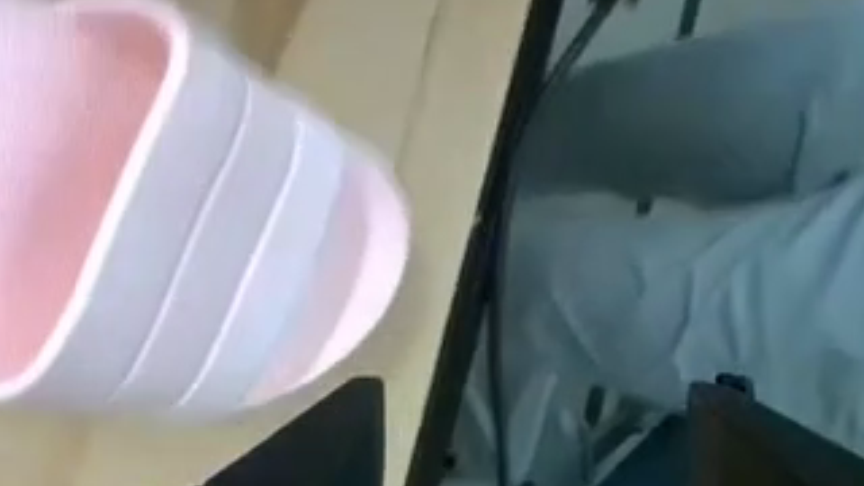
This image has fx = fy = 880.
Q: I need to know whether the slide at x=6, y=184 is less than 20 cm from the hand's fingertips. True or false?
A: true
